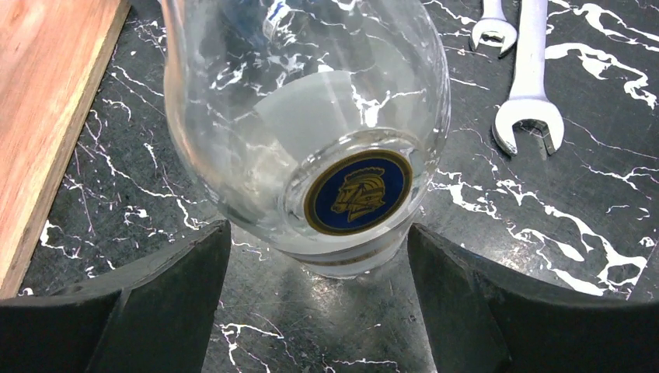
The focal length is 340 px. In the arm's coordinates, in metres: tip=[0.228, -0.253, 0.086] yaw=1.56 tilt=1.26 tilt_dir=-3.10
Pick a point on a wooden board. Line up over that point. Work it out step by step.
Wooden board: pixel (58, 33)
Spot straight below the gripper: (318, 229)
Error right in the image ≈ -0.260 m
Error up in the image ≈ 0.215 m
Image right, in the arm's axes = (cos(yaw), sin(yaw)) = (cos(1.56), sin(1.56)) = (0.011, 1.000)
Image up, in the arm's axes = (-sin(yaw), cos(yaw)) = (-1.000, 0.011)
Move = error right × image right + error up × image up = -0.260 × (0.011, 1.000) + 0.215 × (-1.000, 0.011) = (-0.218, -0.258) m
Goal = tip + move = (0.228, -0.253) + (-0.218, -0.258) = (0.010, -0.511) m
Distance to move = √((-0.218)² + (-0.258)²) = 0.338 m
Lined up before the move (within 0.02 m)? 0.338 ≥ 0.02, so no
